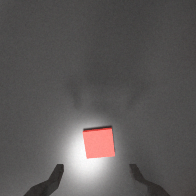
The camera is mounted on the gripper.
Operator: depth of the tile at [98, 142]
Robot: 216 mm
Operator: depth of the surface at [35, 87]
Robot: 209 mm
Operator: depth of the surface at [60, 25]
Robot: 193 mm
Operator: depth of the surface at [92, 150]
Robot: 219 mm
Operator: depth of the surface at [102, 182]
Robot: 235 mm
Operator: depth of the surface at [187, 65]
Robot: 200 mm
